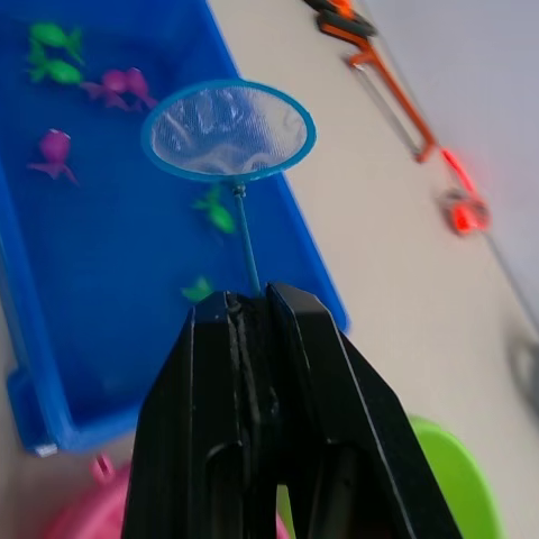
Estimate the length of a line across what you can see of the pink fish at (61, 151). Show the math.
Actual span ≈ 2.8 cm
Edge pixels: (51, 176), (68, 136)
Span in the image = √((68 − 51)² + (176 − 136)²) = 43 px
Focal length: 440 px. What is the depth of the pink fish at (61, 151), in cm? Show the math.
Distance from the camera = focal length × actual span / span in the image = 440 × 2.8 / 43 = 28.7 cm
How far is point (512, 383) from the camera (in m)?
0.497
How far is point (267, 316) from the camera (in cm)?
8.1
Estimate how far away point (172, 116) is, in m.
0.194
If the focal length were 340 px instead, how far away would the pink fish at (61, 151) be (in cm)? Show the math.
Distance from the camera = focal length × actual span / span in the image = 340 × 2.8 / 43 = 22.1 cm
